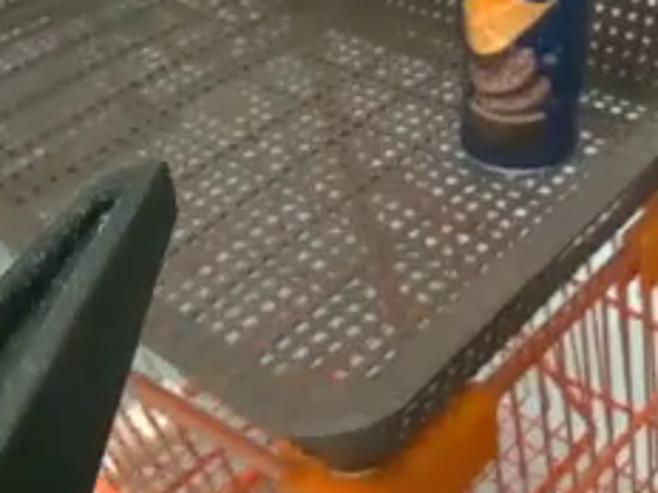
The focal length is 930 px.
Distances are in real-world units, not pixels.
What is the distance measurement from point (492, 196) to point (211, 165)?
0.494ft

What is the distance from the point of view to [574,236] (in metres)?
0.32

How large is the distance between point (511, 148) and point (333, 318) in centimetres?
12.5

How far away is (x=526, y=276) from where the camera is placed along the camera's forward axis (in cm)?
30.4

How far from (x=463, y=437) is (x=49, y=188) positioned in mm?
283

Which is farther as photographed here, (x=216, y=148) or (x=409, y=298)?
(x=216, y=148)

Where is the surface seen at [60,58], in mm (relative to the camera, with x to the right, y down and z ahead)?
(-166, -119, 613)

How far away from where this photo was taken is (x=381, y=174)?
0.48m

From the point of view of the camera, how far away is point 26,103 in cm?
57.9

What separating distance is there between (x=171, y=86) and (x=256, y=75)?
0.167 feet

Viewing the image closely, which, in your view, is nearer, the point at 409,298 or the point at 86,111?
the point at 409,298

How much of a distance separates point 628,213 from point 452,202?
11.7cm

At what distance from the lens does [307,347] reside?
39.5 centimetres

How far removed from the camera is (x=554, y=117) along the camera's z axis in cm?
43.7

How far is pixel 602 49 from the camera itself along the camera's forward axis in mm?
511

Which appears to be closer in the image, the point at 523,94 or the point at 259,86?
the point at 523,94

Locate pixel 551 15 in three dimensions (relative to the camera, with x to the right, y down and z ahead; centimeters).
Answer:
(9.9, -10.2, 40.1)

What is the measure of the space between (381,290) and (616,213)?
116 millimetres

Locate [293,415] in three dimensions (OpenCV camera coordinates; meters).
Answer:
(-0.010, 0.051, 0.282)

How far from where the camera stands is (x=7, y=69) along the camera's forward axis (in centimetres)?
61.1

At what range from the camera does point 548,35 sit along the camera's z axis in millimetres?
407
